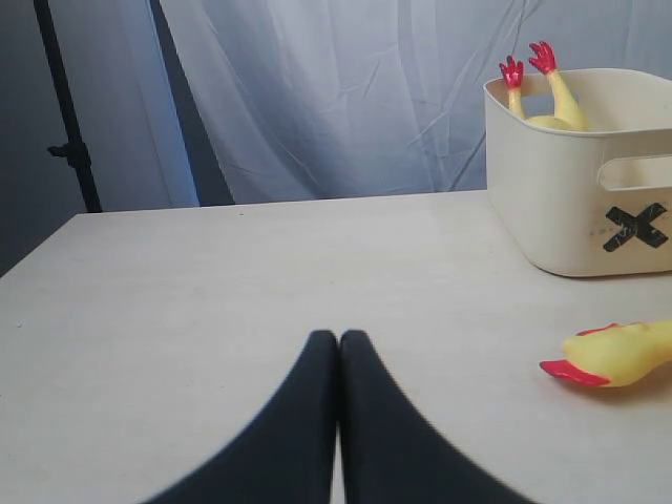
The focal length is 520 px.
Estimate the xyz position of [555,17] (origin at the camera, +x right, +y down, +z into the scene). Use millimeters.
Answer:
(305, -293, 724)

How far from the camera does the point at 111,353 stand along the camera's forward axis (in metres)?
0.469

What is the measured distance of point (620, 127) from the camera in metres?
0.635

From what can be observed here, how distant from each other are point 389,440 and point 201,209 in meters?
0.700

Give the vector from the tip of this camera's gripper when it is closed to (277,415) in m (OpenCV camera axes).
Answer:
(-0.011, -0.003, -0.039)

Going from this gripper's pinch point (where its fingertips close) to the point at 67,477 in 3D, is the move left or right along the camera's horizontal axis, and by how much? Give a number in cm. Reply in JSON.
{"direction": "left", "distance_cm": 18.3}

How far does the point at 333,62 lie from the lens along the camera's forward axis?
811 millimetres

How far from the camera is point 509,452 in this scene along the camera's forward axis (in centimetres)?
33.9

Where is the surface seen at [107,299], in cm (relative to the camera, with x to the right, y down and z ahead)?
(-24.0, 7.5, 54.9)

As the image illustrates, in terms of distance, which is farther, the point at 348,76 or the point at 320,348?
the point at 348,76

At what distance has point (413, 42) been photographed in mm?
768

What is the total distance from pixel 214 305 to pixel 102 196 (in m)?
0.607

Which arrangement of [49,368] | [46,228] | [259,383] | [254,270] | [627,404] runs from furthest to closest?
[46,228], [254,270], [49,368], [259,383], [627,404]

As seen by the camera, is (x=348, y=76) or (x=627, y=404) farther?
(x=348, y=76)

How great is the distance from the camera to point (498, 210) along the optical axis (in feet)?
2.048

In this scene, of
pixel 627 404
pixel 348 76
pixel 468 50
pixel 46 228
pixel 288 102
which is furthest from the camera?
pixel 46 228

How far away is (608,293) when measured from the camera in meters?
0.478

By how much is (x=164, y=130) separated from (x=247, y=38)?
1.046ft

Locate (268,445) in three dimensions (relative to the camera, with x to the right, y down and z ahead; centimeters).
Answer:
(-0.9, 3.0, 7.2)

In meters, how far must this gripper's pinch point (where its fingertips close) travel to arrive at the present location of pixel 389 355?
0.321

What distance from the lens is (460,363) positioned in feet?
1.359

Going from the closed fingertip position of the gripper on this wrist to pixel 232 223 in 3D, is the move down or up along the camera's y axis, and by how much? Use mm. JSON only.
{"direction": "up", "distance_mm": 39}

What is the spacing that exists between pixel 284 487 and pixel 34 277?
648 millimetres

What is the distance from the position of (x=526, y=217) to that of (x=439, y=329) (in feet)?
0.500

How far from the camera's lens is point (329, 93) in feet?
2.768

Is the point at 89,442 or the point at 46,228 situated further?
the point at 46,228

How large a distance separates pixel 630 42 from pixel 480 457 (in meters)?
0.655
